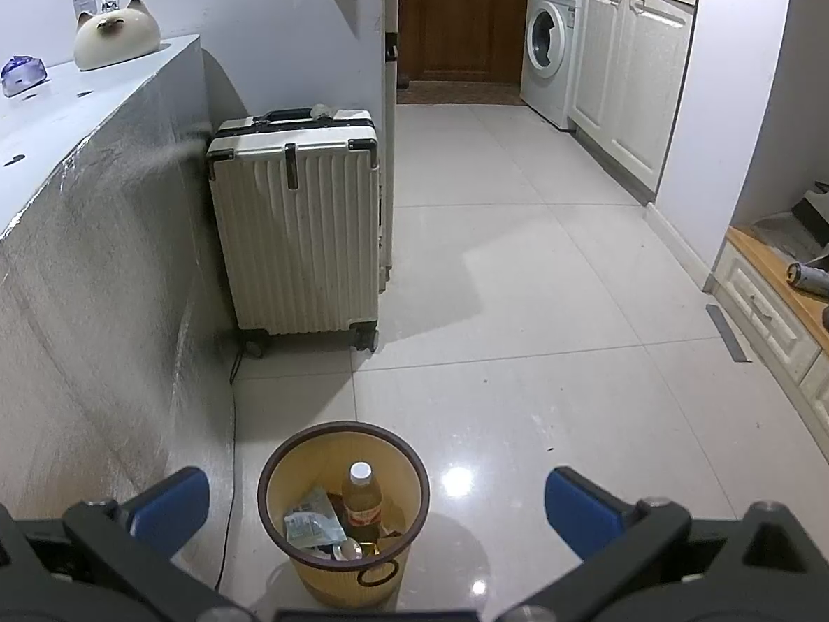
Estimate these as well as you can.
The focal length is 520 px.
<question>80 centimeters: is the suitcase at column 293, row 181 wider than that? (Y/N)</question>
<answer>N</answer>
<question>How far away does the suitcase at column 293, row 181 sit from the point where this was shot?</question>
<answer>97.8 centimeters</answer>
